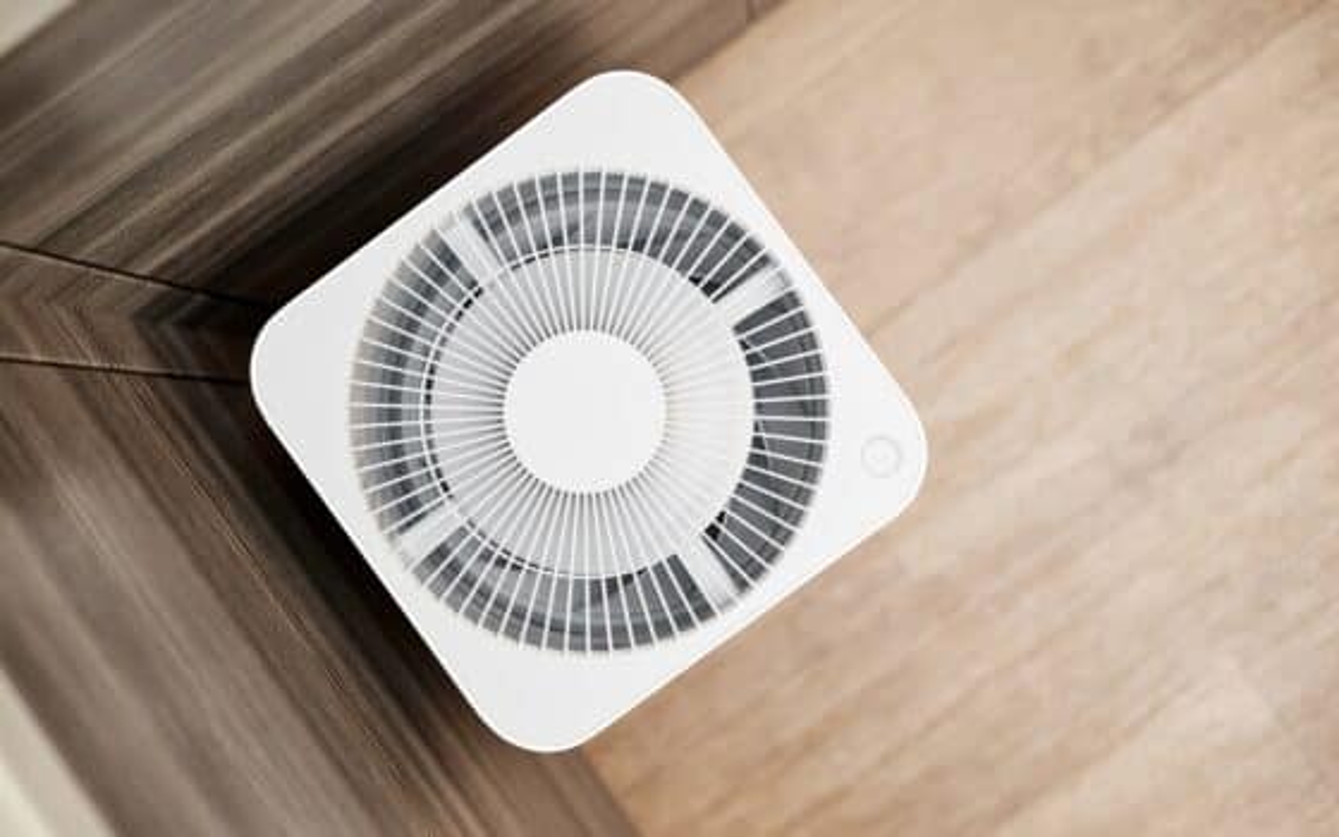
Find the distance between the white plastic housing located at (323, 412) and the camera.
85.9 cm
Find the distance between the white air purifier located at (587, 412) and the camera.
83.6 cm
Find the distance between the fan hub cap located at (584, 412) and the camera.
83.6 cm
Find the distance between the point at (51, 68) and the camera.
72.5 cm
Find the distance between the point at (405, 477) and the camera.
84.9 cm
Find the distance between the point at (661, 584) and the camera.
86.0 cm
